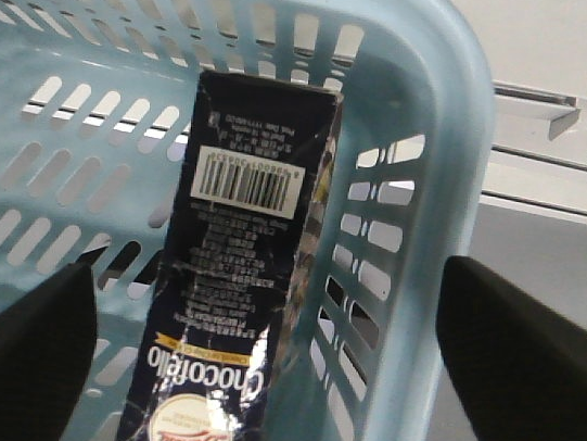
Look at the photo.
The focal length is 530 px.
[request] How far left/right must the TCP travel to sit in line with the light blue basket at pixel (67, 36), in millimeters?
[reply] Should be 106 mm to the left.
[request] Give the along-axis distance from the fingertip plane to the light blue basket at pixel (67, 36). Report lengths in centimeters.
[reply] 20.2 cm along the approach axis.
